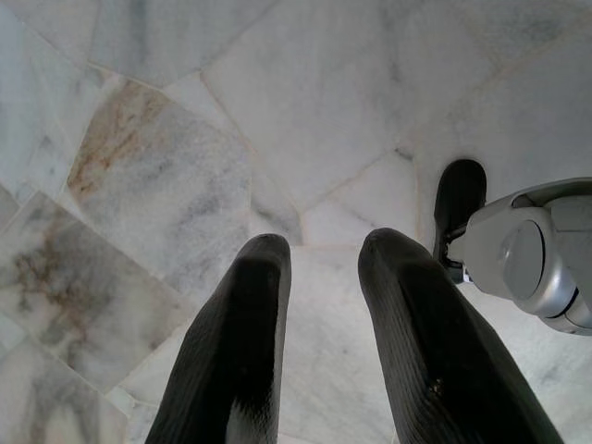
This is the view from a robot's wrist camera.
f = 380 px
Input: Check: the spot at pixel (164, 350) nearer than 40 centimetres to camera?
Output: No.
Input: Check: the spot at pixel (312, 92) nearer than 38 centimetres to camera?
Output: No.
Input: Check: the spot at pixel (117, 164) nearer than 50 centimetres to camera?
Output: No.
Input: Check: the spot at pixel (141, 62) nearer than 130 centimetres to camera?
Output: Yes.
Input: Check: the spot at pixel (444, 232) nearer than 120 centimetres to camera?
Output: Yes.
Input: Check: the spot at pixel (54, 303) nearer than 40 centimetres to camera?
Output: No.
